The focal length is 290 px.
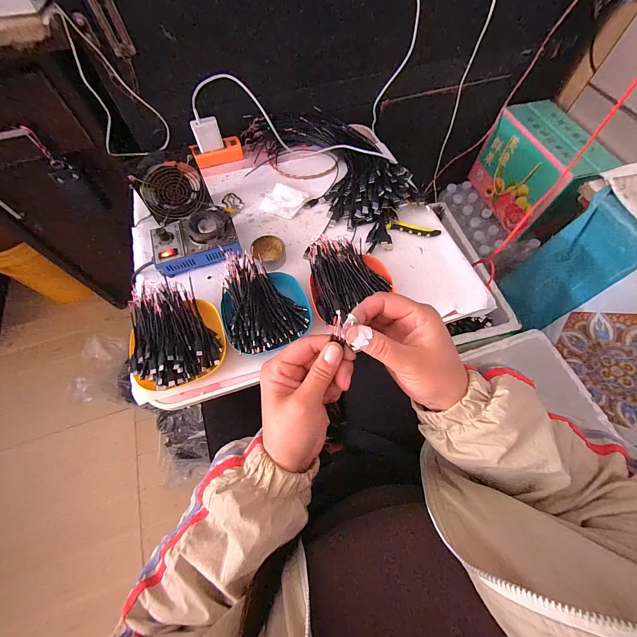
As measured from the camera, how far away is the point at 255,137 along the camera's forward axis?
2.228 feet

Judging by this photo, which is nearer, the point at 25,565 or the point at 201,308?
the point at 201,308

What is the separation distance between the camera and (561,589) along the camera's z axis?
17.0 cm

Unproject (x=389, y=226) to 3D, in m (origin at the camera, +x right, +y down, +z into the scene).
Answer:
(0.140, -0.182, 0.563)

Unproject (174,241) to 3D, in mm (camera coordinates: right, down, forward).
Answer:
(-262, -140, 521)

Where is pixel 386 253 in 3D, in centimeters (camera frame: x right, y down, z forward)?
(13.0, -12.5, 54.5)

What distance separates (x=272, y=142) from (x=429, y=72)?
42.7cm

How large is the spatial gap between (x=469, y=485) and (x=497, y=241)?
0.92 m

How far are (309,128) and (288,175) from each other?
0.442 ft

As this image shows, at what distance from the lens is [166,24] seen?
0.50 meters

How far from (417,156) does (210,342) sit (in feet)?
2.75

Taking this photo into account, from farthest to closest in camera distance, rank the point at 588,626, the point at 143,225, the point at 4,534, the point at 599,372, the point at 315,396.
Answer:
1. the point at 4,534
2. the point at 599,372
3. the point at 143,225
4. the point at 315,396
5. the point at 588,626

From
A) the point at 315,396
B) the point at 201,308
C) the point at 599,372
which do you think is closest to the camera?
the point at 315,396

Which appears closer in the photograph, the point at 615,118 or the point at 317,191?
the point at 317,191

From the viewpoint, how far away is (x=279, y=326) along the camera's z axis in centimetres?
44.0

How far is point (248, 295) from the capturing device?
456 mm

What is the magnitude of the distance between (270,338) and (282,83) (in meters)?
0.60

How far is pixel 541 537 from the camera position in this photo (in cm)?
20.2

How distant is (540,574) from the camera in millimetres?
179

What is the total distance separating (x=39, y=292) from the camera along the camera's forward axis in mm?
1142

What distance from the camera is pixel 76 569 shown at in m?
0.94

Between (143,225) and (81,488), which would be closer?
(143,225)

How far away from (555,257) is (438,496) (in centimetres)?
71.1
